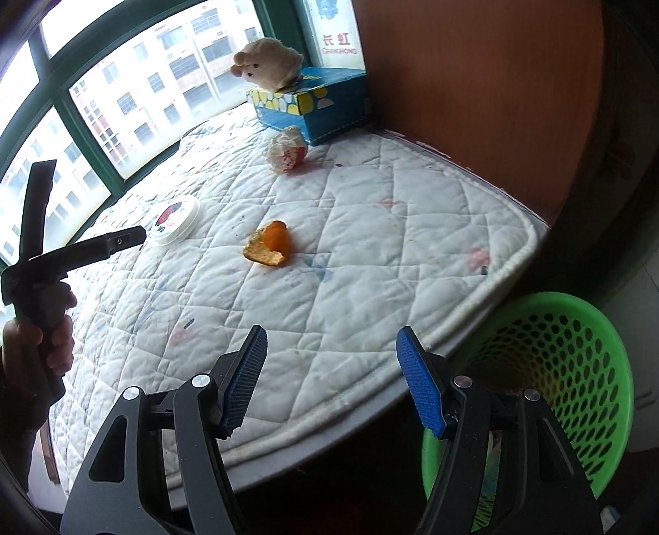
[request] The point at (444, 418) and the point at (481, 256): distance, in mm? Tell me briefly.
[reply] From the point at (444, 418) to the point at (481, 256) it is 166 millimetres.
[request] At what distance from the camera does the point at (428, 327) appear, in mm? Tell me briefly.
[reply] The point at (428, 327) appears at a camera distance of 170 millimetres.
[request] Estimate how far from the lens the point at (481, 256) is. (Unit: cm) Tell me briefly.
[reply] The estimated depth of the point at (481, 256) from the camera is 18.7 centimetres.
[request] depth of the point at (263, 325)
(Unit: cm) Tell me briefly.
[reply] The distance between the lens and the point at (263, 325) is 20.3 centimetres.
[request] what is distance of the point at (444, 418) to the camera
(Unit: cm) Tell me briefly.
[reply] In camera coordinates, the point at (444, 418) has a depth of 6.1 centimetres.
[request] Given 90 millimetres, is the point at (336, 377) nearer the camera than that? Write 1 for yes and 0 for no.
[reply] 0
